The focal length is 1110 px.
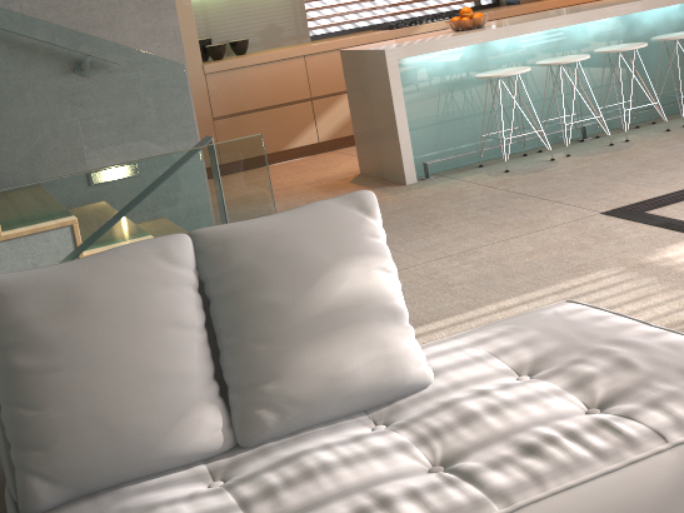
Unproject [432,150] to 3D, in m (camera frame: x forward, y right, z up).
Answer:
(7.43, 0.61, 0.71)

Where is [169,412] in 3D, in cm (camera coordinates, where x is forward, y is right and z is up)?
(247, -37, -33)

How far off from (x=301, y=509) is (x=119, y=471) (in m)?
0.45

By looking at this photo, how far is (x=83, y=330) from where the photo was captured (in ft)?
7.93

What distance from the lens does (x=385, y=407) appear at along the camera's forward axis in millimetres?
2666

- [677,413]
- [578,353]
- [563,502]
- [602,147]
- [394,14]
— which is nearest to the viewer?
[563,502]

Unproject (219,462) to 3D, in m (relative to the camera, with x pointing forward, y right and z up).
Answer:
(2.54, -0.27, -0.44)

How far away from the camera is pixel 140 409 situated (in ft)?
8.02

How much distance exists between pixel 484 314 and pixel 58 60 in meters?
2.24

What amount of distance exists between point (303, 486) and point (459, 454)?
1.06 ft

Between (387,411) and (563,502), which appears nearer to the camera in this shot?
(563,502)

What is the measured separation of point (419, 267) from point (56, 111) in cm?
181

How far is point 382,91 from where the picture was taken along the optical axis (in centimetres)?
722

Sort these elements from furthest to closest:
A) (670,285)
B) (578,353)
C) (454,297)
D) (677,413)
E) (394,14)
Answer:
(394,14)
(454,297)
(670,285)
(578,353)
(677,413)

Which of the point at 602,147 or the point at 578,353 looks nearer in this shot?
the point at 578,353

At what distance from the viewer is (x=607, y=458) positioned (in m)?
2.18

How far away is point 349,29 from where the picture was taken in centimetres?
983

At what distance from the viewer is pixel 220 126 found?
8.80 m

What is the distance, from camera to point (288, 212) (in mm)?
2667

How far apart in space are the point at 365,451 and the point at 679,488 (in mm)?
639

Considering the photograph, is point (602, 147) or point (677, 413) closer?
point (677, 413)

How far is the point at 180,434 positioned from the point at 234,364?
19 cm

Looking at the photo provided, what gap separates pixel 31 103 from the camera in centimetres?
501
